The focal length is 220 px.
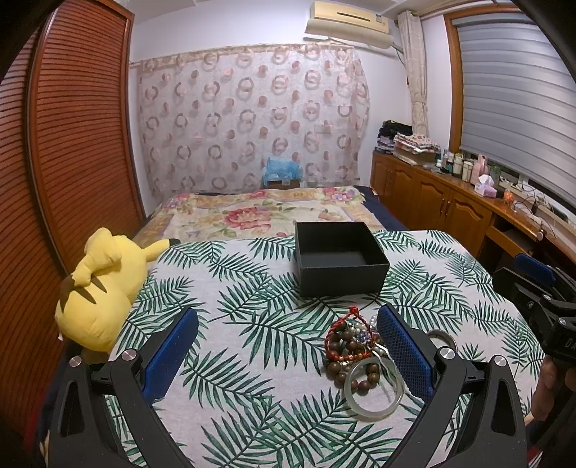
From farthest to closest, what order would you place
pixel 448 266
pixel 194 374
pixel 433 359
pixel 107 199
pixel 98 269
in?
pixel 107 199
pixel 98 269
pixel 448 266
pixel 194 374
pixel 433 359

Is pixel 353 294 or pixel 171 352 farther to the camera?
pixel 353 294

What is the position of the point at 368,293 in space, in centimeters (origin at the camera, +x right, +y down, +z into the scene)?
(12.4, 7.4, 32.0)

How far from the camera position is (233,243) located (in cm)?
44.0

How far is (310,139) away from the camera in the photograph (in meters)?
1.997

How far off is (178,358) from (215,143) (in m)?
2.169

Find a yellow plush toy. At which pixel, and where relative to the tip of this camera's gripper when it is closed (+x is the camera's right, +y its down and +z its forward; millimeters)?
(104, 284), offset (-520, 77, 330)

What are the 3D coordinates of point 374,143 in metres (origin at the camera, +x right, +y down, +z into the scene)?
(0.936, -1.099, 2.074)

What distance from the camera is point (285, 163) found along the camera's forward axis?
6.790ft

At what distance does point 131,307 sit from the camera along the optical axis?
28.0cm

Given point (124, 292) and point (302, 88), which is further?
point (302, 88)

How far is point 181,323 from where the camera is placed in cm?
9.0

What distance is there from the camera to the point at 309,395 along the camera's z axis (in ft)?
0.639

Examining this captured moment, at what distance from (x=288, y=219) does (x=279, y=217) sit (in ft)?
0.199

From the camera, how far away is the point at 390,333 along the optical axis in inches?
3.62

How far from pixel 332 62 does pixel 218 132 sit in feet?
4.322

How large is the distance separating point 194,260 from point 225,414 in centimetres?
29.1

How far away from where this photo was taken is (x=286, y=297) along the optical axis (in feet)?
1.046
